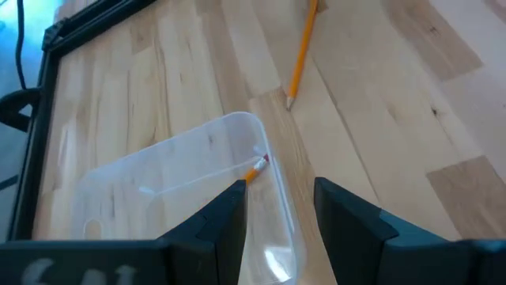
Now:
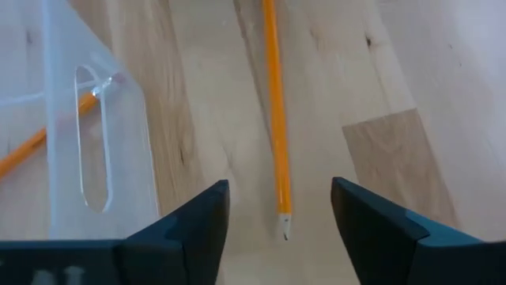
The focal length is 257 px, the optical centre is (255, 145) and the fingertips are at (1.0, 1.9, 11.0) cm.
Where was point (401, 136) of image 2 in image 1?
[476, 177]
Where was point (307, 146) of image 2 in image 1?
[400, 190]
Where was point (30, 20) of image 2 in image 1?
[211, 128]
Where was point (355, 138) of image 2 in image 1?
[438, 182]
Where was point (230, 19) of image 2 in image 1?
[331, 112]
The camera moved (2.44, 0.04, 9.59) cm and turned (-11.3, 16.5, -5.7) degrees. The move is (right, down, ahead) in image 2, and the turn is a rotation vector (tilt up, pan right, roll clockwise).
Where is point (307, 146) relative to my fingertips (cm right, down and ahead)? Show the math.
Same point in image 1: (400, 190)
Lens distortion: small
Corrected for the turn = (400, 190) rotated by (11.3, -16.5, 5.7) degrees = (310, 146)
Parallax in x = 310 - 307 = 3 px, too small to triangulate
Estimated depth ≈ 15.1 cm
Right of the camera = (x - centre x) * depth / focal length = (307 - 255) * 15.1 / 257 = 3.1 cm
Down from the camera = (y - centre y) * depth / focal length = (146 - 145) * 15.1 / 257 = 0.1 cm
Offset = (right, down, depth) - fingertips = (3.1, 0.1, 15.1) - (1.0, 1.9, 11.0) = (2.1, -1.8, 4.1) cm
If I closed now, would that point be between the fingertips? no
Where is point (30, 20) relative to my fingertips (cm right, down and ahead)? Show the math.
Same point in image 1: (211, 128)
Lens distortion: small
Corrected for the turn = (211, 128) rotated by (11.3, -16.5, 5.7) degrees = (130, 62)
Parallax in x = 130 - 30 = 100 px
Pixels from centre = 130 - 255 = -125 px
Depth = (focal length * move right - pixels from centre * move ahead) / parallax = (257 * 2.44 - (-125) * 9.59) / 100 = (627.08 - (-1198.75)) / 100 = 1825.83 / 100 = 18.3 cm
Right of the camera ≈ -16.2 cm
Down from the camera ≈ -9.0 cm
Offset = (right, down, depth) - fingertips = (-16.2, -9.0, 18.3) - (1.0, 1.9, 11.0) = (-17.2, -10.9, 7.3) cm
If I closed now, would that point be between the fingertips? no
